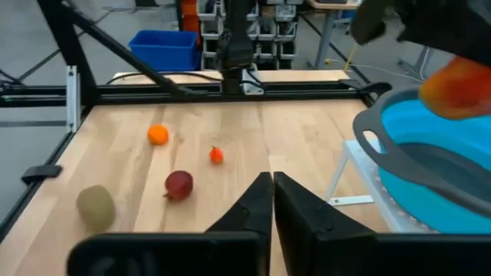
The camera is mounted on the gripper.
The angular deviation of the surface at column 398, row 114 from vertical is 33 deg.
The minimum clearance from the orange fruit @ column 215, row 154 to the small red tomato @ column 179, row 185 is 0.07 m.
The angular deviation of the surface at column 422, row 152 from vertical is 85 deg.
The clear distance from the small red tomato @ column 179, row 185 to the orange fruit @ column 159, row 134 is 0.13 m.
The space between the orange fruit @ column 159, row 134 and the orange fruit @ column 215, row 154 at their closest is 0.11 m.
